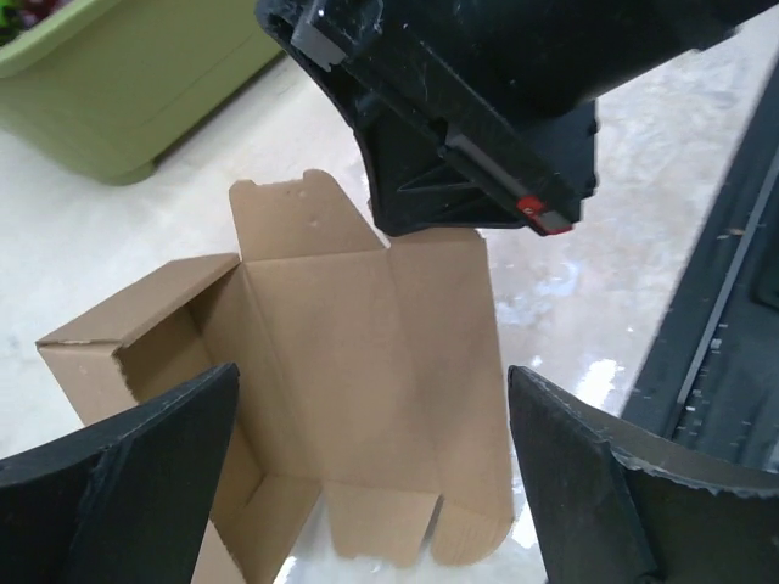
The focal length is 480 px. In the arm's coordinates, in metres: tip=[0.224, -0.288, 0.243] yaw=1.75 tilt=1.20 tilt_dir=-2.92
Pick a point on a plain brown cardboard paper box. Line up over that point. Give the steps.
Plain brown cardboard paper box: pixel (360, 341)
Going straight down, the gripper lands at: (411, 422)
Error right in the picture ≈ -0.024 m
Error up in the picture ≈ 0.041 m
Picture right, in the arm's axes = (cos(yaw), sin(yaw)) = (cos(1.75), sin(1.75)) = (-0.178, 0.984)
Picture up, in the arm's axes = (-sin(yaw), cos(yaw)) = (-0.984, -0.178)
Move = error right × picture right + error up × picture up = -0.024 × (-0.178, 0.984) + 0.041 × (-0.984, -0.178) = (-0.036, -0.031) m
Target = tip + move = (0.224, -0.288) + (-0.036, -0.031) = (0.188, -0.319) m
Length of the move = √((-0.036)² + (-0.031)²) = 0.048 m
Lined up to begin with (within 0.02 m)? 0.048 ≥ 0.02, so no
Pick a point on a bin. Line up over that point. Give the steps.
Bin: pixel (112, 78)
Going straight down, the gripper lands at: (411, 422)
Error right in the picture ≈ -0.217 m
Error up in the picture ≈ 0.248 m
Picture right, in the arm's axes = (cos(yaw), sin(yaw)) = (cos(1.75), sin(1.75)) = (-0.178, 0.984)
Picture up, in the arm's axes = (-sin(yaw), cos(yaw)) = (-0.984, -0.178)
Move = error right × picture right + error up × picture up = -0.217 × (-0.178, 0.984) + 0.248 × (-0.984, -0.178) = (-0.205, -0.258) m
Target = tip + move = (0.224, -0.288) + (-0.205, -0.258) = (0.019, -0.546) m
Length of the move = √((-0.205)² + (-0.258)²) = 0.330 m
Lined up to begin with (within 0.02 m)? 0.330 ≥ 0.02, so no
